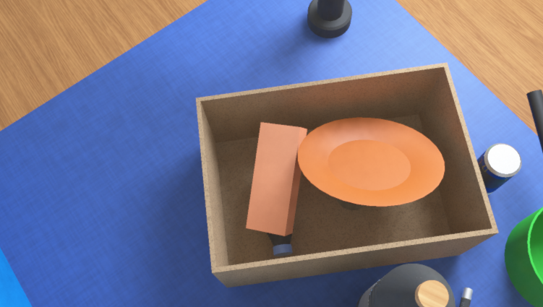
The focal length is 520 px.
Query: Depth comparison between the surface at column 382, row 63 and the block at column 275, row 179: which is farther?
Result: Looks like the surface at column 382, row 63.
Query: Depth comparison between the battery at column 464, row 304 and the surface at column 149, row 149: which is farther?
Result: Looks like the surface at column 149, row 149.
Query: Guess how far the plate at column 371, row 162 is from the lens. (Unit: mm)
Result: Roughly 770 mm.
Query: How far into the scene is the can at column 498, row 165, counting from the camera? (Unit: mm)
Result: Its depth is about 758 mm.
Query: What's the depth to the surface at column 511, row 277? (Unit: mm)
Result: 824 mm or so.
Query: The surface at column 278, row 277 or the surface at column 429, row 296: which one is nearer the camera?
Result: The closer one is the surface at column 429, row 296.
